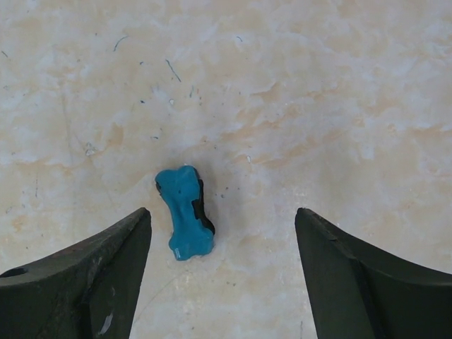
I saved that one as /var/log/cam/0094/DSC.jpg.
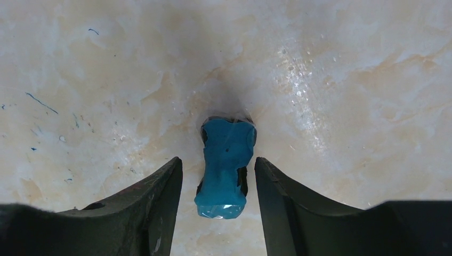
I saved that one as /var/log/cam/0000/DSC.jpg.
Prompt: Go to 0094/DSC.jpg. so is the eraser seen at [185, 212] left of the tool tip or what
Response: Yes

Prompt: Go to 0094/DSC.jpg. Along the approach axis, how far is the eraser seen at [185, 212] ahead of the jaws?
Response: About 5.2 cm

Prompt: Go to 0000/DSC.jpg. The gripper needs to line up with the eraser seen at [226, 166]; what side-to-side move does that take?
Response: 0.4 cm to the right

